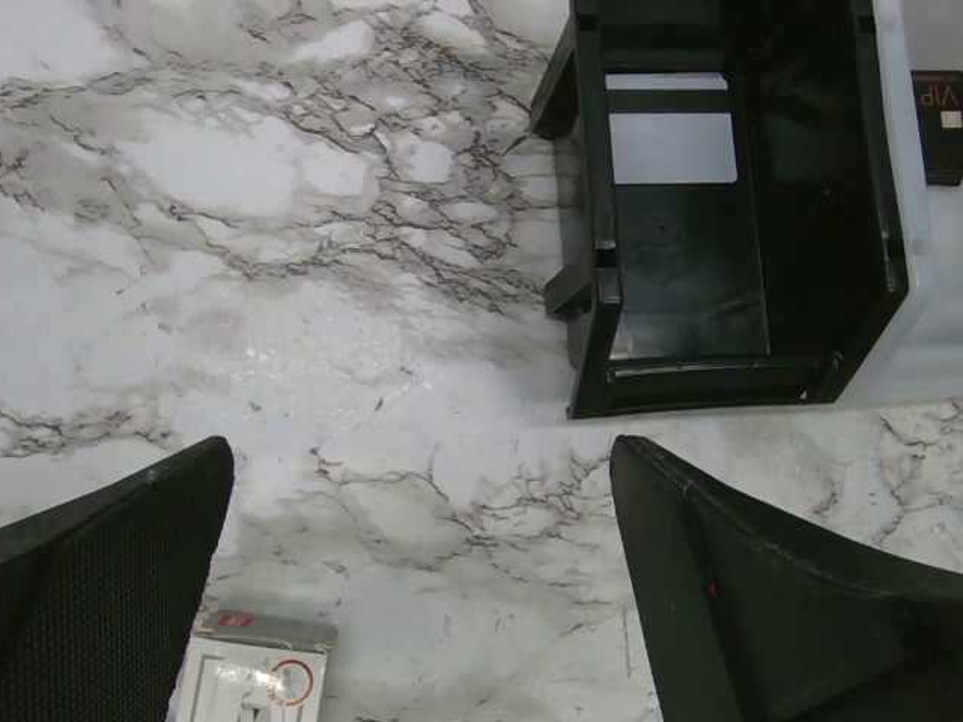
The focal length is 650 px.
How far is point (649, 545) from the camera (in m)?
0.124
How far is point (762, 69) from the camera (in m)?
0.306
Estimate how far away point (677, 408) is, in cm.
27.9
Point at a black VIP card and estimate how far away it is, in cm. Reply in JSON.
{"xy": [941, 86], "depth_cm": 32.8}
